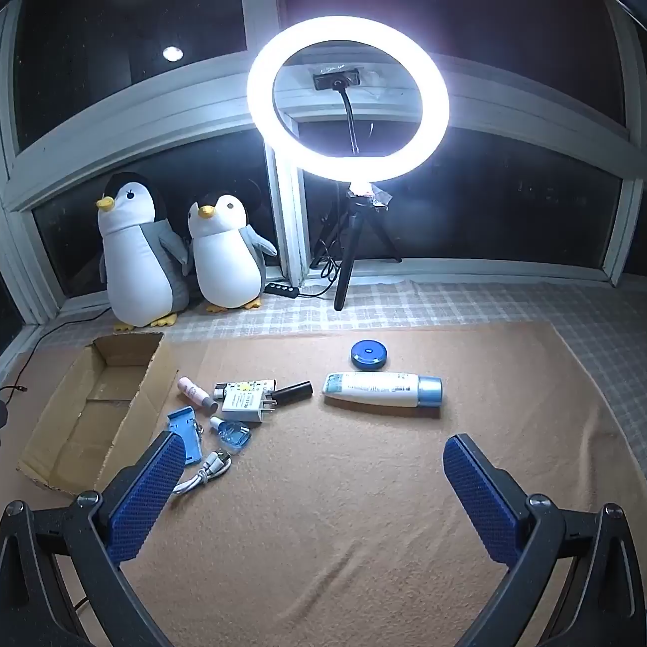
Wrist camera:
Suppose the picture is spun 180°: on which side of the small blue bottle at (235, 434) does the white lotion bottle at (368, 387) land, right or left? left
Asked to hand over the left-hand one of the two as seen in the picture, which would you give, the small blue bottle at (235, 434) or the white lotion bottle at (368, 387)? the small blue bottle
